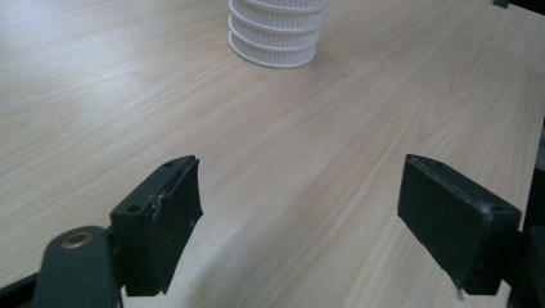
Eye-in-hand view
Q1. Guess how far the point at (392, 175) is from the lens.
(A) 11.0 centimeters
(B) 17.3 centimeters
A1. B

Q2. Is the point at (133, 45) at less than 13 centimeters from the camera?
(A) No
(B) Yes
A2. A

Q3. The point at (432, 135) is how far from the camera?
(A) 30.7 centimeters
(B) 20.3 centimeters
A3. B

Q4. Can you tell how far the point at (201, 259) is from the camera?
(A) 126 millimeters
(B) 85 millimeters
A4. A

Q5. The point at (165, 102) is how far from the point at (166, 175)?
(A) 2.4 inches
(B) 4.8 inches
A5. B

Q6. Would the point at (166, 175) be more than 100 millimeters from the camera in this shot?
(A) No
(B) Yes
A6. A

